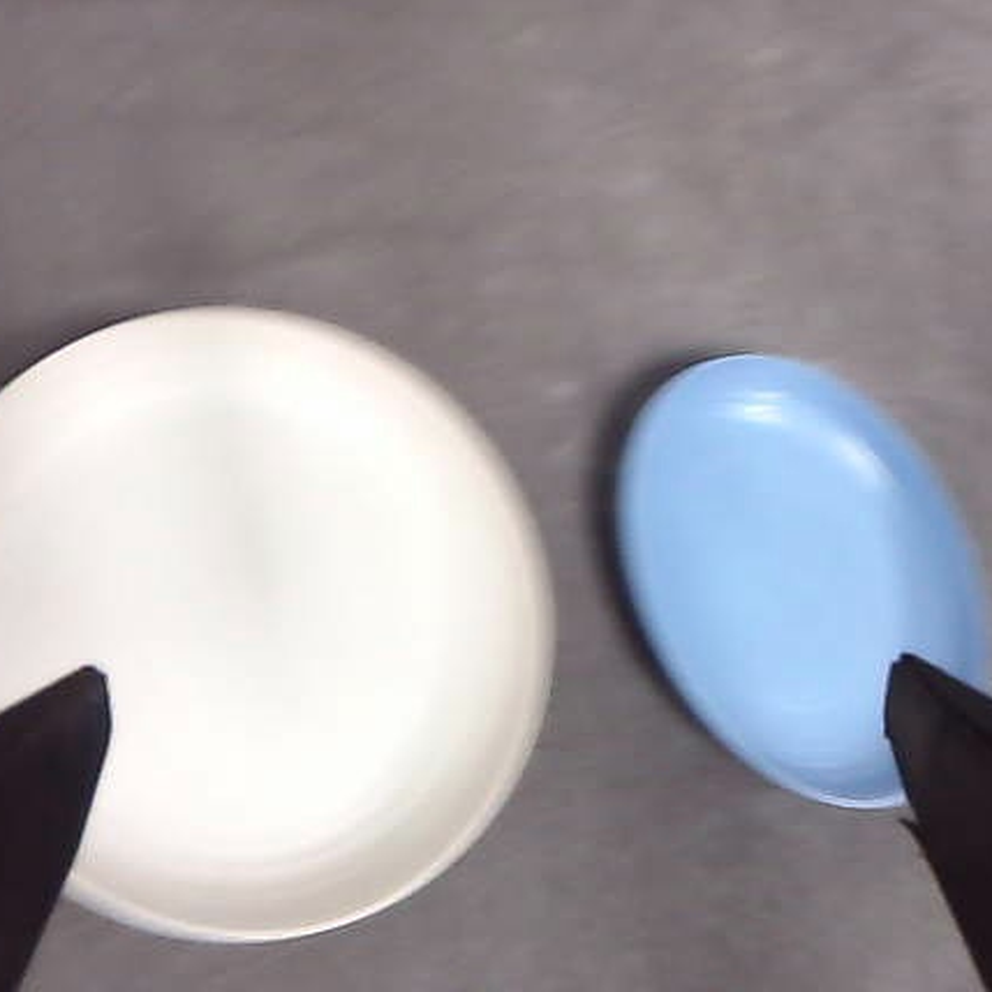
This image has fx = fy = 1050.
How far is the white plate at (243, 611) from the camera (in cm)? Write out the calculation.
Physical span ≈ 20.6 cm
Opposite edges: (21, 376), (451, 863)
Apparent span = sqrt((451 - 21)^2 + (863 - 376)^2) = 650 px
Distance = focal length * physical span / apparent span = 1050 * 20.6 / 650 = 33.3 cm
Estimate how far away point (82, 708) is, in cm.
11.6
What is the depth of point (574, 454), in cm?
45.1
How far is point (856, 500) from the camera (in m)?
0.51
